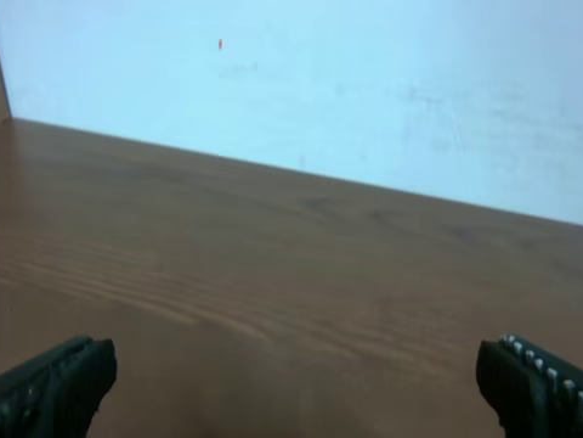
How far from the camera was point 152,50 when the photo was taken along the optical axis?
57.4 cm

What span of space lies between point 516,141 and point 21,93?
76.4cm

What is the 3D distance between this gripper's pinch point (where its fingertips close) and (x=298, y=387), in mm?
211

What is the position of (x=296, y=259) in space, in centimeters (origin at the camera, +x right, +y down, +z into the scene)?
(0.6, 4.3, 42.2)

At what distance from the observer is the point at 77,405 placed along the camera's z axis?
0.083m

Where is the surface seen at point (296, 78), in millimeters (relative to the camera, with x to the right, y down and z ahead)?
(8, -199, 561)

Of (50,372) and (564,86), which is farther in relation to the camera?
(564,86)

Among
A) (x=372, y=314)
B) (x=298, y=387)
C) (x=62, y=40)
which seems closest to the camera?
(x=298, y=387)

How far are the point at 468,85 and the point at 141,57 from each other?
1.531ft

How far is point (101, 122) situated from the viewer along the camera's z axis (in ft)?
2.091

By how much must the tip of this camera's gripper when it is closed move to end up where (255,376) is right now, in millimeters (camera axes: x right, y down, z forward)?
(-27, 82, 195)

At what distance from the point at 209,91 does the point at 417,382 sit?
0.479 metres

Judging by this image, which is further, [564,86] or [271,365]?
[564,86]

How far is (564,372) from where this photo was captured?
0.073m

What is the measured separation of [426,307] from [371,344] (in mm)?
85

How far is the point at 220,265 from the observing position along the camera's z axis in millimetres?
396

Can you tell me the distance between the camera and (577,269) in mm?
483

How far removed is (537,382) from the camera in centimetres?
7.5

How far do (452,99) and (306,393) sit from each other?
44.3 cm

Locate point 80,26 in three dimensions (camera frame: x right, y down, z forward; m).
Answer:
(-0.305, -0.279, 0.574)

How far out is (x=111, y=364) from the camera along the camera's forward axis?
3.89 inches

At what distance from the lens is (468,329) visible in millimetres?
364

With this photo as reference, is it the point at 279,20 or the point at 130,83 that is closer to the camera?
the point at 279,20

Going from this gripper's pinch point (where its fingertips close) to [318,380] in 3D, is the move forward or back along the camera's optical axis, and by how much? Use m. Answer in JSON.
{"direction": "forward", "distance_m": 0.200}

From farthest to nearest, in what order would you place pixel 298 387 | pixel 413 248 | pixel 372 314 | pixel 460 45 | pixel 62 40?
pixel 62 40 > pixel 460 45 > pixel 413 248 > pixel 372 314 > pixel 298 387

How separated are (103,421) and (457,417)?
241 millimetres

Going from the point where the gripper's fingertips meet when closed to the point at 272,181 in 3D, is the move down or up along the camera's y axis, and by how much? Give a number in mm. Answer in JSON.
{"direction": "up", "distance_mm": 88}
